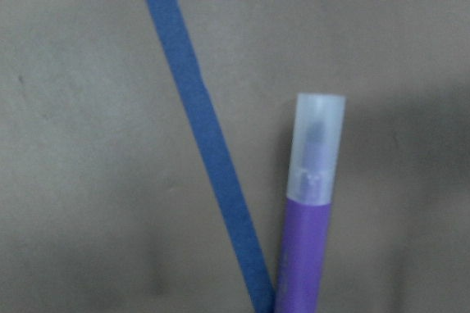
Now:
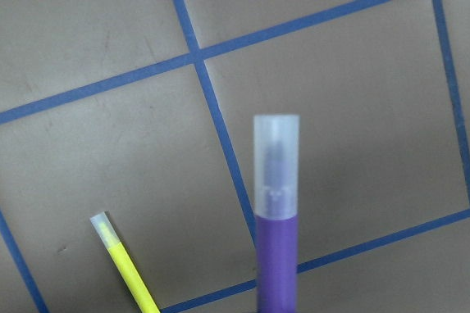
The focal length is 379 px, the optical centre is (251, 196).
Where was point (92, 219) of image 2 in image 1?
out of view
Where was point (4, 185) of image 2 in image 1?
out of view
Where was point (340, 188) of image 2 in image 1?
out of view
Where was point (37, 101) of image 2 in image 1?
out of view
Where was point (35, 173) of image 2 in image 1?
out of view
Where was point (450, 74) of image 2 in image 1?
out of view
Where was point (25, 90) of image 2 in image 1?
out of view
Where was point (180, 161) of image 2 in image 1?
[105, 220]
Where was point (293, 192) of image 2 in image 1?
moved
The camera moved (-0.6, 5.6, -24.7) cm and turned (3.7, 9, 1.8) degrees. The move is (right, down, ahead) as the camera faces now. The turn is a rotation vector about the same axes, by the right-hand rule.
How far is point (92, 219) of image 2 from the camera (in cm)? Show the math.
In image 1: out of view, so can't triangulate
Depth ≈ 38.2 cm
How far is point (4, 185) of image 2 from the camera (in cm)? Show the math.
In image 1: out of view, so can't triangulate
Depth ≈ 37.3 cm
